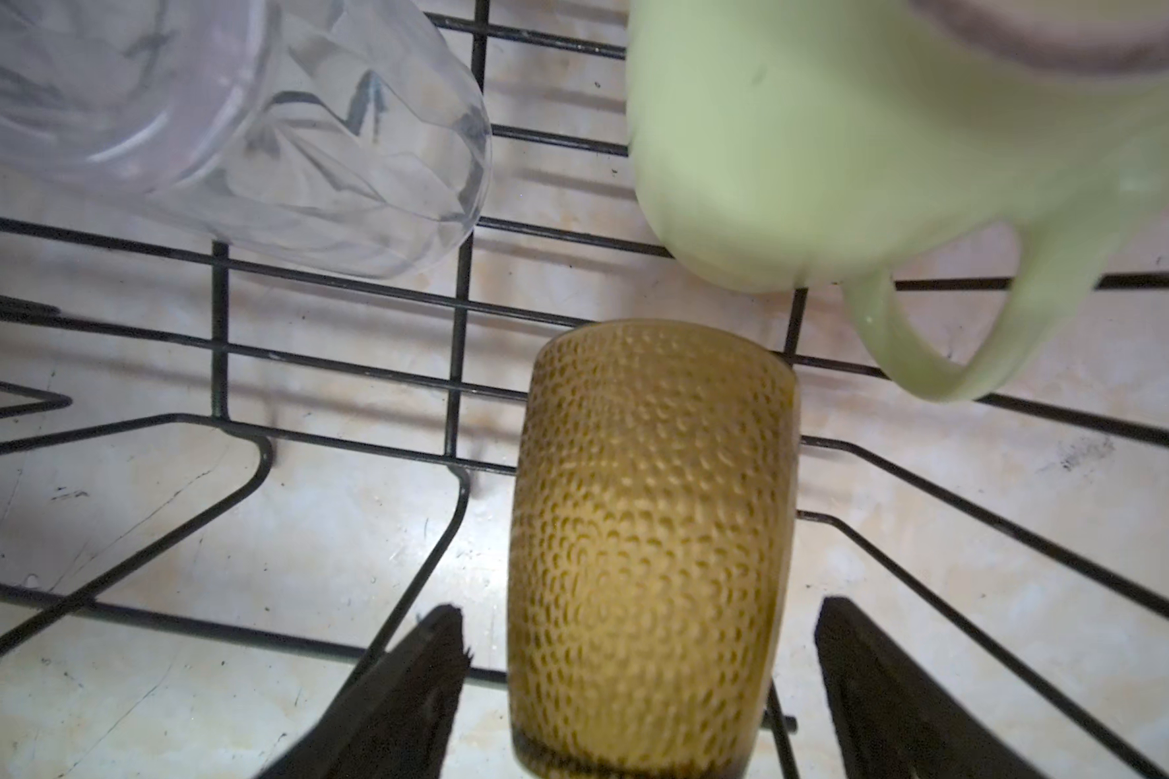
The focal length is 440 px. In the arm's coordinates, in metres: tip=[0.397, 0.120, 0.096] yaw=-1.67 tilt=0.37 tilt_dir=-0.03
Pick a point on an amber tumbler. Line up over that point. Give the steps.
Amber tumbler: at (652, 493)
Spot straight below the gripper: (636, 639)
Gap right in the picture ≈ 0.003 m
Gap up in the picture ≈ 0.033 m
Picture right, in the arm's axes = (cos(yaw), sin(yaw)) = (cos(-1.67), sin(-1.67)) = (-0.099, -0.995)
Picture up, in the arm's axes = (-sin(yaw), cos(yaw)) = (0.995, -0.099)
Move = gap right · picture right + gap up · picture up = 0.003 · (-0.099, -0.995) + 0.033 · (0.995, -0.099) = (0.033, -0.006) m
Goal = tip + move = (0.397, 0.120) + (0.033, -0.006) = (0.430, 0.114) m
Distance to move = √(0.033² + (-0.006)²) = 0.034 m
Lined up to begin with (within 0.02 m)? 0.034 ≥ 0.02, so no
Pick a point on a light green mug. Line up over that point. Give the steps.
Light green mug: at (856, 136)
Spot straight below the gripper: (636, 639)
Gap right in the picture ≈ 0.025 m
Gap up in the picture ≈ 0.081 m
Picture right, in the arm's axes = (cos(yaw), sin(yaw)) = (cos(-1.67), sin(-1.67)) = (-0.099, -0.995)
Picture up, in the arm's axes = (-sin(yaw), cos(yaw)) = (0.995, -0.099)
Move = gap right · picture right + gap up · picture up = 0.025 · (-0.099, -0.995) + 0.081 · (0.995, -0.099) = (0.078, -0.033) m
Goal = tip + move = (0.397, 0.120) + (0.078, -0.033) = (0.475, 0.087) m
Distance to move = √(0.078² + (-0.033)²) = 0.085 m
Lined up to begin with (within 0.02 m)? 0.085 ≥ 0.02, so no
